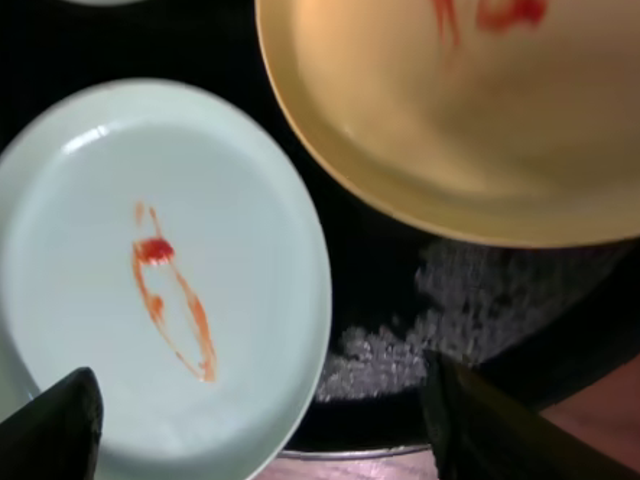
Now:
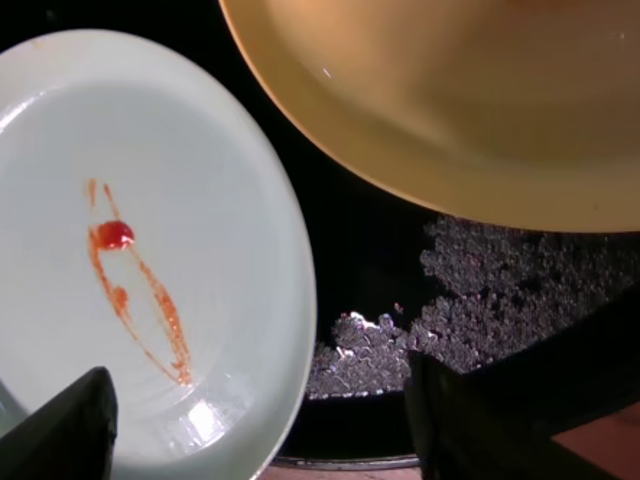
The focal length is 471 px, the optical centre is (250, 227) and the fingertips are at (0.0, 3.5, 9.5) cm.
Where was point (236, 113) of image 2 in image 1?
[272, 154]
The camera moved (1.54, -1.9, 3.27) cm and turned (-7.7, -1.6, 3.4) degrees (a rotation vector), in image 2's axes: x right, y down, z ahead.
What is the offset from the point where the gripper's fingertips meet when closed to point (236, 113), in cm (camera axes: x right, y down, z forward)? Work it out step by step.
In image 1: (272, 154)
Lens distortion: small
Without the rotation = (272, 154) rotated by (7.7, 1.6, -3.4) degrees = (280, 86)
Shift in x = 280 - 236 = 44 px
Pixels from centre = 280 - 250 = 30 px
Depth = (focal length * move right - pixels from centre * move ahead) / shift = (471 * 1.54 - 30 * 3.27) / 44 = (725.34 - 98.1) / 44 = 627.24 / 44 = 14.3 cm
Right of the camera = (x - centre x) * depth / focal length = (236 - 250) * 14.3 / 471 = -0.4 cm
Down from the camera = (y - centre y) * depth / focal length = (113 - 227) * 14.3 / 471 = -3.5 cm
Offset = (right, down, depth) - fingertips = (-0.4, -3.5, 14.3) - (0.0, 3.5, 9.5) = (-0.4, -7.0, 4.8) cm
Between the fingers? no
